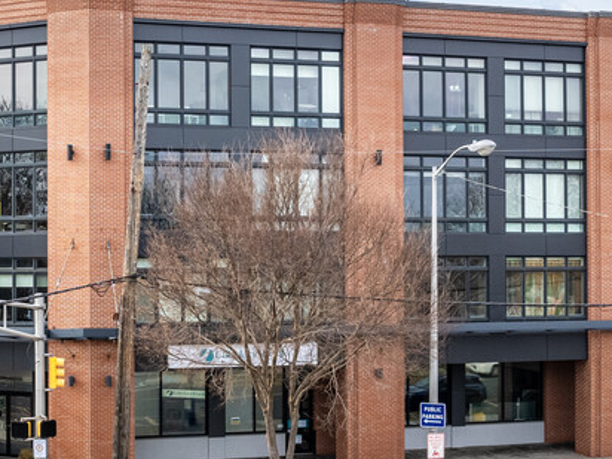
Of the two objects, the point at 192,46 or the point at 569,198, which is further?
the point at 569,198

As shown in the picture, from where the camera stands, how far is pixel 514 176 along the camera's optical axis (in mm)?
33009

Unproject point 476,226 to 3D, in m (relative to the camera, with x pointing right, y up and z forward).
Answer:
(5.57, 0.09, 32.47)

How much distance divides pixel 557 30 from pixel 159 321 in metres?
18.3

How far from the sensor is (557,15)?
33315 mm

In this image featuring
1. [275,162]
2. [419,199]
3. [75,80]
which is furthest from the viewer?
[419,199]

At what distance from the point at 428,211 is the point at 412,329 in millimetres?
8140

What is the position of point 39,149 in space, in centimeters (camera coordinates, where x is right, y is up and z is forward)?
(-830, 252, 2778)

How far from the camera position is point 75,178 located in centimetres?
2653

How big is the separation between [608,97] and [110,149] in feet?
57.1

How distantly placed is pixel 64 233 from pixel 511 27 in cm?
1678

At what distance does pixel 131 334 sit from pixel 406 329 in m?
7.49

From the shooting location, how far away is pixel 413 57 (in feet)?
103

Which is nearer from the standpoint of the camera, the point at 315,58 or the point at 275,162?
the point at 275,162

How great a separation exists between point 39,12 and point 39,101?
2719mm

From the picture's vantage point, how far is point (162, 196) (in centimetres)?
2679

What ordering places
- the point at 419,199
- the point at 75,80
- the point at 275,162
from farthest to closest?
the point at 419,199 → the point at 75,80 → the point at 275,162

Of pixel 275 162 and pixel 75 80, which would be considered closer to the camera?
pixel 275 162

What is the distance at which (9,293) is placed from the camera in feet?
91.6

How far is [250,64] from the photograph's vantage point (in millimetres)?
29198

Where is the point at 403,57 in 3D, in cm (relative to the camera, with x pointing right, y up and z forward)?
(305, 565, 3126)

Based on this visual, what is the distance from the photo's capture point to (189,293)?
71.3 ft

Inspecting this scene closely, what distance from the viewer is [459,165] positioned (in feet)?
106
